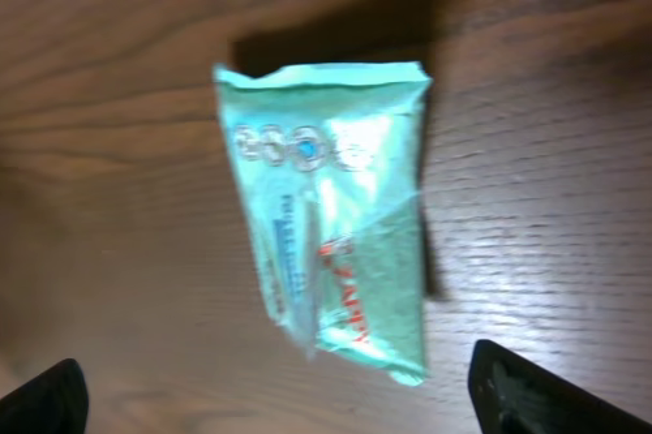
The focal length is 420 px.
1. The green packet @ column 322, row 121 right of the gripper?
Yep
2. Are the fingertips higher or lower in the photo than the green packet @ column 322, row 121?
Lower
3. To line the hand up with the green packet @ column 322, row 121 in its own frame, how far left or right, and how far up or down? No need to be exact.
Right 0.02 metres, up 0.05 metres
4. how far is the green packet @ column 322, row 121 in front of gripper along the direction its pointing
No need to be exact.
~0.07 metres
